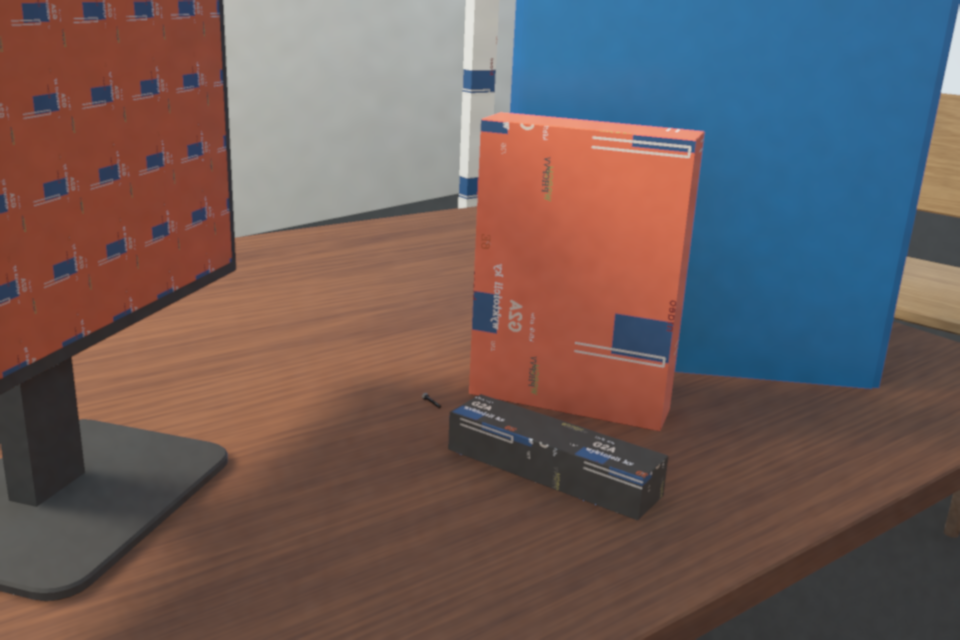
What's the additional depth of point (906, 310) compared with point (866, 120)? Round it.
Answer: 0.97 metres
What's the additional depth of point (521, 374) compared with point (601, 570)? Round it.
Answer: 0.25 metres
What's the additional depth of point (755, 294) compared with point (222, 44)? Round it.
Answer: 0.14 metres
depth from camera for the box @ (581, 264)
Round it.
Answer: 0.86 metres
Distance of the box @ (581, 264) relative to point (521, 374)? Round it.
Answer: 0.13 metres
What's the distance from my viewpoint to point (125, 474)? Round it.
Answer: 0.74 metres
